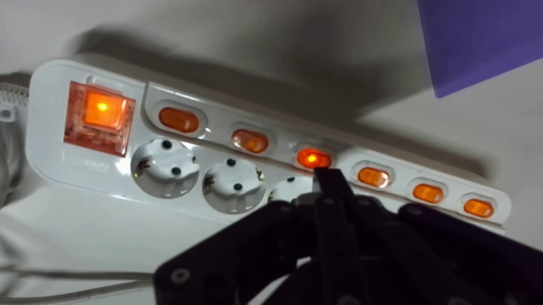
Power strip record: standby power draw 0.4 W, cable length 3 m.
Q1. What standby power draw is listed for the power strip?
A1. The power strip's listed standby power draw is 0.4 W.

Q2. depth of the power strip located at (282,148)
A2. approx. 0.190 meters

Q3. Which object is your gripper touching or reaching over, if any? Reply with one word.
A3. Strip

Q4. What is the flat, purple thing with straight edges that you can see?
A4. I can't be sure what it is, but it looks like a flat purple panel or sheet with a pointed corner.

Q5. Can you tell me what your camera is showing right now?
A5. My black gripper is over a white power strip with sockets and orange switches, lying on a pale surface with a purple object at the upper right.

